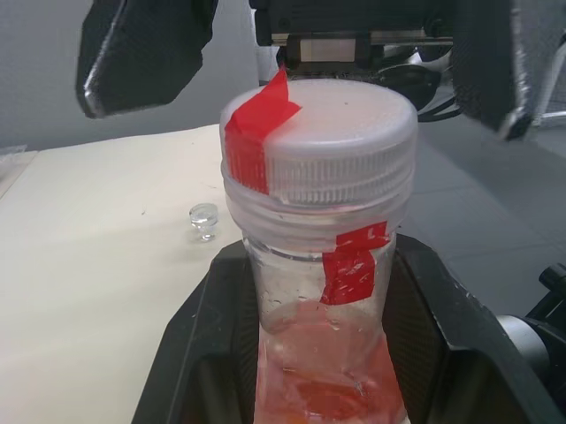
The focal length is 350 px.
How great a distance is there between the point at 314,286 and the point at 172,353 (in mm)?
28

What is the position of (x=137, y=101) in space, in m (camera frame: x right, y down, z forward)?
(-0.031, -0.023, 0.072)

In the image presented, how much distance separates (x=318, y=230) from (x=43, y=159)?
0.61 m

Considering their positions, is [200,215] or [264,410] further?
[200,215]

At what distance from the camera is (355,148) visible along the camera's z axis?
54 mm

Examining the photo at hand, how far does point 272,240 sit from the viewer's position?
0.06m

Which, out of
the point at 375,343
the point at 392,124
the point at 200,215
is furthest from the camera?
the point at 200,215

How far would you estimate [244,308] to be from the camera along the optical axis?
6.6 cm

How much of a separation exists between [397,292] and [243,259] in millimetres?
33

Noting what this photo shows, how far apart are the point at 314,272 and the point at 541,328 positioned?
1.443 feet

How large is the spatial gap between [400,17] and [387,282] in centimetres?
7.3

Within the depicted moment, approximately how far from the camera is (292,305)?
0.237ft

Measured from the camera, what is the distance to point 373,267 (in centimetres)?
6.6

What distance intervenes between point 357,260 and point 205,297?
29mm

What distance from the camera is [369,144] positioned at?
55 mm

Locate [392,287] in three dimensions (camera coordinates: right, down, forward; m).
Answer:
(0.023, 0.016, 0.074)

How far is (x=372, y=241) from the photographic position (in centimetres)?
6.2

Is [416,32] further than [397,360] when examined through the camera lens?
Yes

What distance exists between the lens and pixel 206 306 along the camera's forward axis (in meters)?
0.06

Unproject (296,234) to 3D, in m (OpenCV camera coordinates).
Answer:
(0.002, 0.004, 0.060)

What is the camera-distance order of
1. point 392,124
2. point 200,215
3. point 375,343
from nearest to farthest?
1. point 392,124
2. point 375,343
3. point 200,215

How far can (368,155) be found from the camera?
0.179 ft
